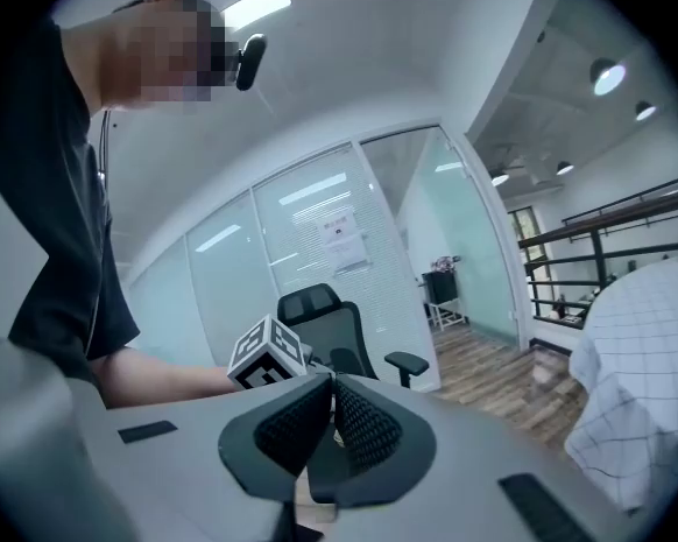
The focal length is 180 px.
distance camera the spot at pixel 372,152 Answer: Depth: 1.58 meters.
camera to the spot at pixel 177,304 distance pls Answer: 1.68 meters, roughly.
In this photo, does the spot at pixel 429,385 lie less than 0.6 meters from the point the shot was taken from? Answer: No
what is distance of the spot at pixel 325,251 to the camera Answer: 1.47 meters.
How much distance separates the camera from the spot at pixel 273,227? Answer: About 1.56 meters.
